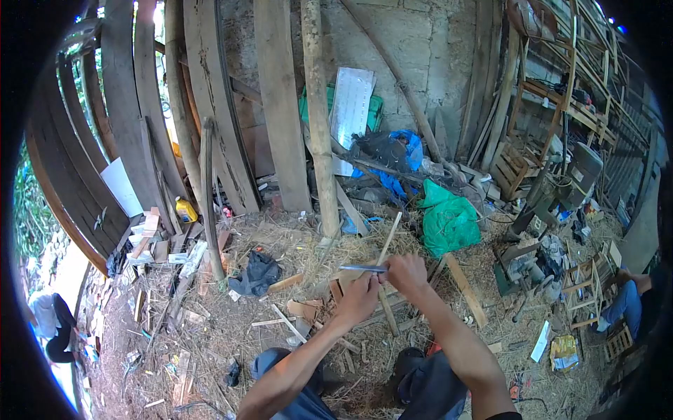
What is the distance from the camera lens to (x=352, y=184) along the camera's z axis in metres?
1.269

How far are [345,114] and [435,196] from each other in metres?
0.702

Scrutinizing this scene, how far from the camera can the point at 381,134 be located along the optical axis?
1.104 meters

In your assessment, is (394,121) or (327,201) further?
(394,121)

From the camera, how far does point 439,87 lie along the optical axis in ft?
3.927

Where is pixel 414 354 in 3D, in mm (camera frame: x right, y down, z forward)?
(272, 546, 690)

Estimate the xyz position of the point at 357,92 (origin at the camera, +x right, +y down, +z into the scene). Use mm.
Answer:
(76, -735, 1131)

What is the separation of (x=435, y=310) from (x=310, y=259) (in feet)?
2.352

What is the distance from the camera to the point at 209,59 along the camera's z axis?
2.173 feet

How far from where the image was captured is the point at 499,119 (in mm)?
1139

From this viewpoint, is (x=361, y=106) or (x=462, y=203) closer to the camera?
(x=462, y=203)

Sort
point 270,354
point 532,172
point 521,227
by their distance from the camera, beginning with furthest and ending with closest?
point 532,172 → point 521,227 → point 270,354

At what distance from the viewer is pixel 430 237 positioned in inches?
36.48

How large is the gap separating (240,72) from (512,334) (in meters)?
2.074

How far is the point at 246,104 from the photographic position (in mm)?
1207

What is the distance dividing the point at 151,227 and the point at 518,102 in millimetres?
2577

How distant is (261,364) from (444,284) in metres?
0.793

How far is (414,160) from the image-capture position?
1.214 meters

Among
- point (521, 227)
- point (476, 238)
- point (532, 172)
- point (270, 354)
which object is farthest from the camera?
point (532, 172)

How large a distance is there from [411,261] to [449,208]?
66.5cm

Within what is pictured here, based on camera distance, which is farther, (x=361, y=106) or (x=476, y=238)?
(x=361, y=106)

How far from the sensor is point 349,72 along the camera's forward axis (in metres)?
1.082

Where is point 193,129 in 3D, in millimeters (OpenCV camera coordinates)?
(-1012, -580, 1096)
